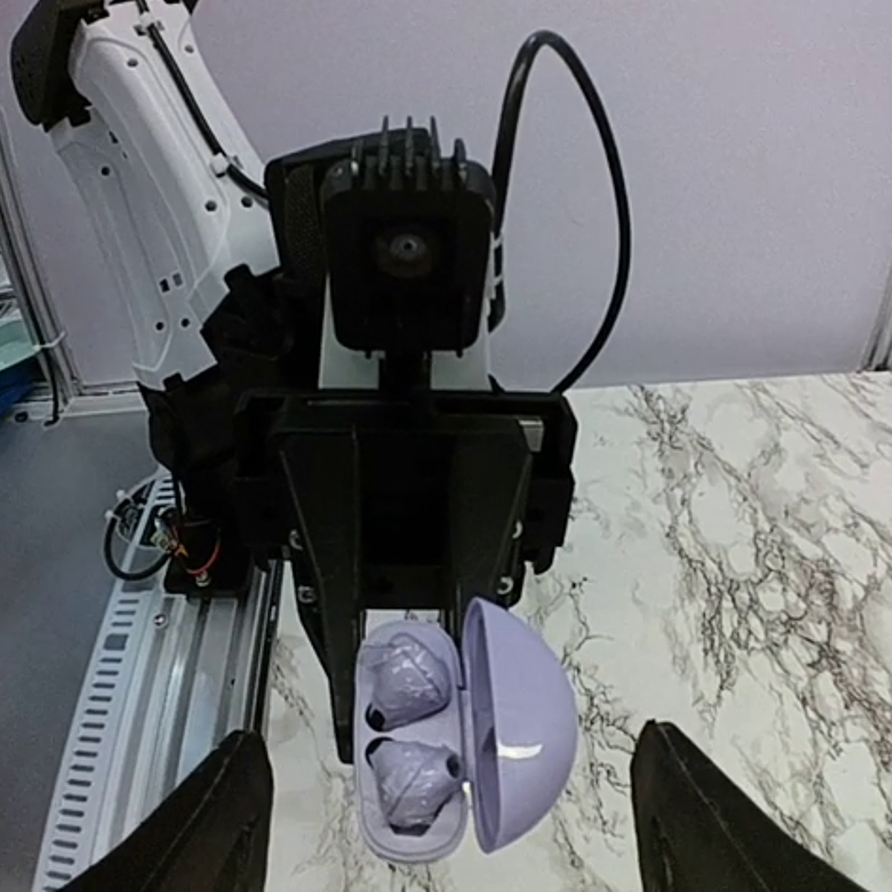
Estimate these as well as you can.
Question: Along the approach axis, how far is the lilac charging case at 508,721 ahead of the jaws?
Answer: 0.7 cm ahead.

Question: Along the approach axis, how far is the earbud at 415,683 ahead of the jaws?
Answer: 1.9 cm.

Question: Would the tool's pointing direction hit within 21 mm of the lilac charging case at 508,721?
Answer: Yes

